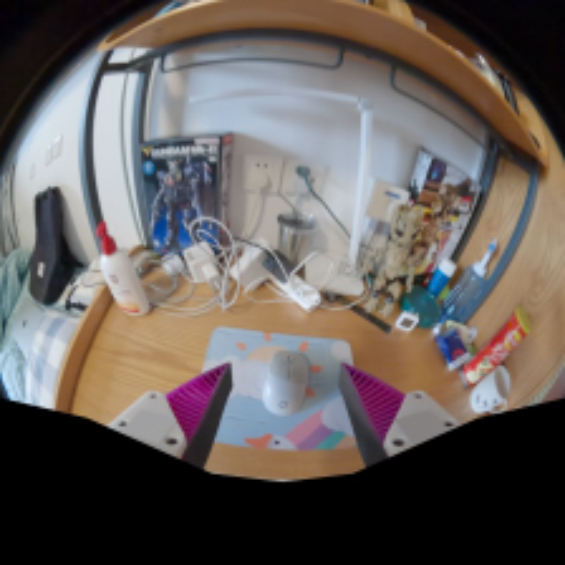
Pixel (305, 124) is 13.2 inches above the tabletop.
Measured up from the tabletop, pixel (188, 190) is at 7.4 inches.
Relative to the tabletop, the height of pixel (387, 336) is 0.0 inches.
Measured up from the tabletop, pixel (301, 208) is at 5.4 inches.
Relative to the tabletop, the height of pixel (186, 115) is 13.8 inches.
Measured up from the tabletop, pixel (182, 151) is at 10.8 inches.
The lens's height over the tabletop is 13.6 inches.
